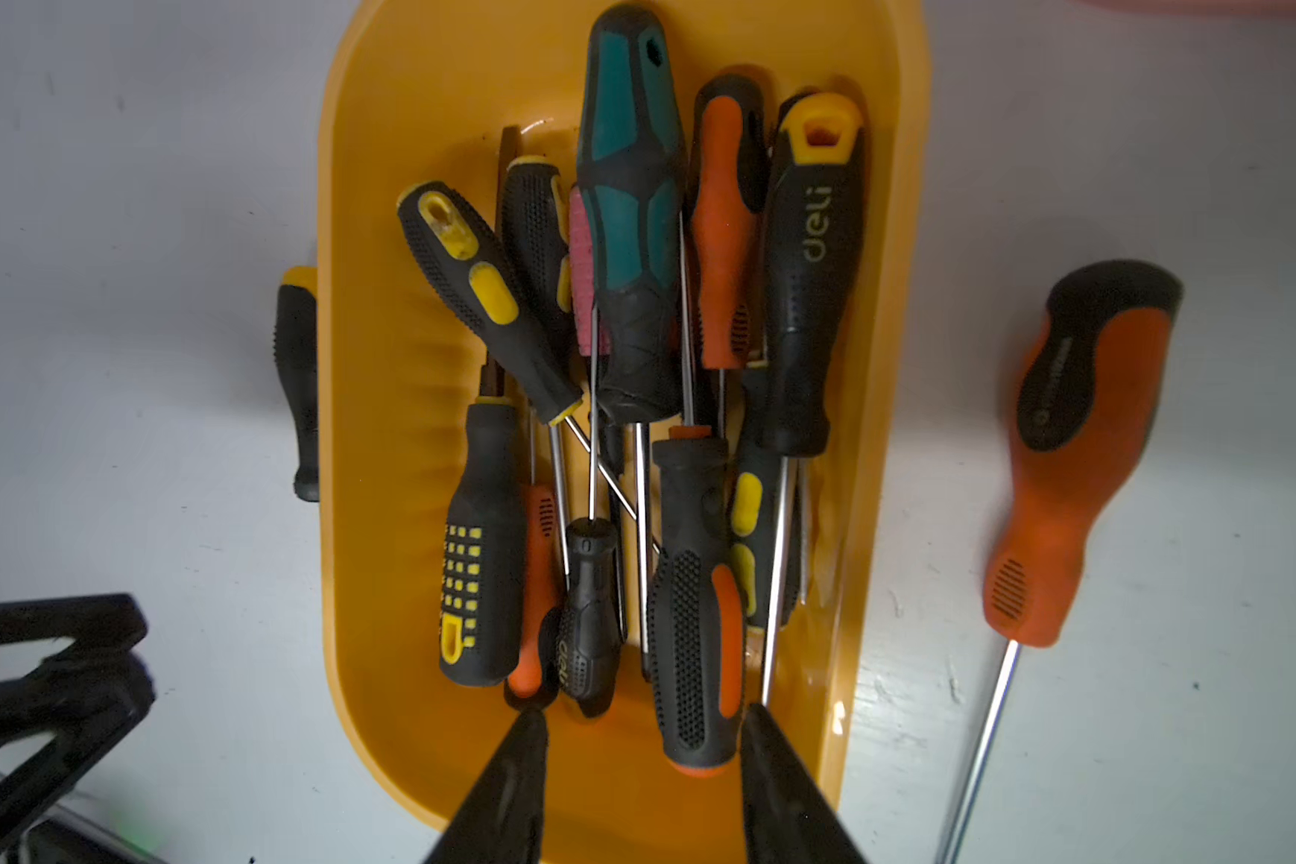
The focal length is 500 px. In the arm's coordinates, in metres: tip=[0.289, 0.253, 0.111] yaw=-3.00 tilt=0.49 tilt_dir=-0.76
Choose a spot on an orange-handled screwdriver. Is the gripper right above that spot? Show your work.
Orange-handled screwdriver: pixel (1089, 393)
Going straight down, the gripper lands at: (697, 610)
Offset right in the picture ≈ 0.098 m
Offset up in the picture ≈ 0.061 m
Picture right, in the arm's axes = (cos(yaw), sin(yaw)) = (cos(-3.00), sin(-3.00)) = (-0.990, -0.141)
Picture up, in the arm's axes = (-sin(yaw), cos(yaw)) = (0.141, -0.990)
Move = offset right × picture right + offset up × picture up = 0.098 × (-0.990, -0.141) + 0.061 × (0.141, -0.990) = (-0.088, -0.074) m
Target = tip + move = (0.289, 0.253) + (-0.088, -0.074) = (0.201, 0.179) m
Length of the move = √((-0.088)² + (-0.074)²) = 0.115 m
Lined up (within 0.02 m)? 0.115 ≥ 0.02, so no
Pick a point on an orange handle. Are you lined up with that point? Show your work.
Orange handle: pixel (731, 156)
Going straight down, the gripper lands at: (697, 610)
Offset right in the picture ≈ 0.006 m
Offset up in the picture ≈ 0.126 m
Picture right, in the arm's axes = (cos(yaw), sin(yaw)) = (cos(-3.00), sin(-3.00)) = (-0.990, -0.141)
Picture up, in the arm's axes = (-sin(yaw), cos(yaw)) = (0.141, -0.990)
Move = offset right × picture right + offset up × picture up = 0.006 × (-0.990, -0.141) + 0.126 × (0.141, -0.990) = (0.012, -0.126) m
Target = tip + move = (0.289, 0.253) + (0.012, -0.126) = (0.301, 0.127) m
Length of the move = √(0.012² + (-0.126)²) = 0.127 m
Lined up (within 0.02 m)? 0.127 ≥ 0.02, so no
